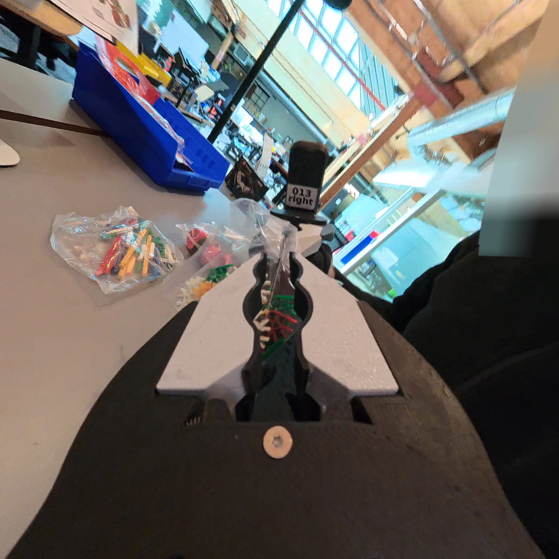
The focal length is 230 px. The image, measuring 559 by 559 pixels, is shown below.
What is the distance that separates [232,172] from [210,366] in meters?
2.206

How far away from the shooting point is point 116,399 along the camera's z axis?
61mm

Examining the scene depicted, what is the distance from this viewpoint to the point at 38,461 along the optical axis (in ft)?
0.490

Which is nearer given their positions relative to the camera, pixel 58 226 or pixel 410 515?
pixel 410 515

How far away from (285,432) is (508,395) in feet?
0.781

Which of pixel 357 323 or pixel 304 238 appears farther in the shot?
pixel 304 238

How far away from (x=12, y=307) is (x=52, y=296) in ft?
0.091

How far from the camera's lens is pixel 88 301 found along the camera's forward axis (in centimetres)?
23.8

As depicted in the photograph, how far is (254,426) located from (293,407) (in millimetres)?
284

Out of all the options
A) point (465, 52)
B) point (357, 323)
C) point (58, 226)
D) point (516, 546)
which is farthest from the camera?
point (465, 52)

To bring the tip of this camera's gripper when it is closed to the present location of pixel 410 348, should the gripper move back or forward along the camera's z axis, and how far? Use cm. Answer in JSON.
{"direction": "back", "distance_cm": 7.7}

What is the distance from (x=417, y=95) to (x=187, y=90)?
3.108 meters

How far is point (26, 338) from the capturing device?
18.6 cm

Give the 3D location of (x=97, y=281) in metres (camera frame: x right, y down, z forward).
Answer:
(-0.189, 0.002, 0.244)

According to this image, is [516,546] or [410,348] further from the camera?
[410,348]

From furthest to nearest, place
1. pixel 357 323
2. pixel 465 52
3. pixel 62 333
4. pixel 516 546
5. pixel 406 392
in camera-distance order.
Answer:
1. pixel 465 52
2. pixel 62 333
3. pixel 357 323
4. pixel 406 392
5. pixel 516 546

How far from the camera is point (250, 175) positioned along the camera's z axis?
6.251ft

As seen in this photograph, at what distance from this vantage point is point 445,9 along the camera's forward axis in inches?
106.93

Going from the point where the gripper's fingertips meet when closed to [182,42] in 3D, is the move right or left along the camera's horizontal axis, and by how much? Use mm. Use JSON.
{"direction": "left", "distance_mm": 1963}

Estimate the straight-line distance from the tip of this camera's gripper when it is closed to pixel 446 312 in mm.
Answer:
248

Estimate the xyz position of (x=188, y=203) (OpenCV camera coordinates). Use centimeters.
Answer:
(-21.1, -17.7, 54.2)

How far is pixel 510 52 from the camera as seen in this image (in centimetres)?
251.6

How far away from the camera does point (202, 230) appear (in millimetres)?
413

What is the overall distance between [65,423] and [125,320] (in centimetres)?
10.3

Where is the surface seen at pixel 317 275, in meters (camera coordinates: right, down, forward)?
(0.018, -0.002, 0.109)

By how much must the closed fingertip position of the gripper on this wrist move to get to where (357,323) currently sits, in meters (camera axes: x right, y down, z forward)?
(0.028, 0.031, -0.068)

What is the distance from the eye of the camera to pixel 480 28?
257.1 centimetres
